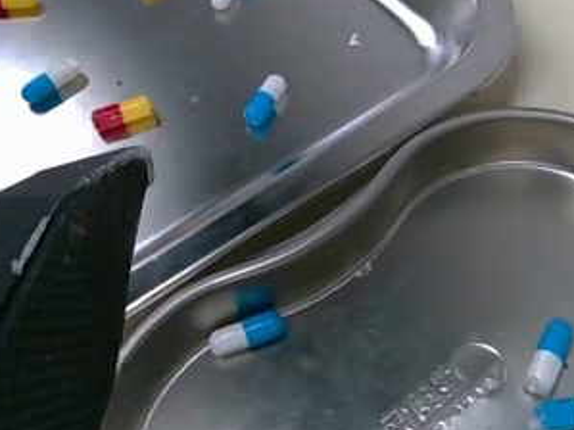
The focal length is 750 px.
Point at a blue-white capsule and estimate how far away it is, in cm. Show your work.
Location: (258, 329)
Edge pixels: (210, 349), (285, 320)
Apparent span = sqrt((285 - 210)^2 + (349 - 320)^2) = 80 px
Actual span ≈ 2.1 cm
Distance from the camera = focal length * actual span / apparent span = 750 * 2.1 / 80 = 19.7 cm
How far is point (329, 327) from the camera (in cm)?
20.0
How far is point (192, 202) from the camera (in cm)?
22.9
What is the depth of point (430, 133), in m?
0.217
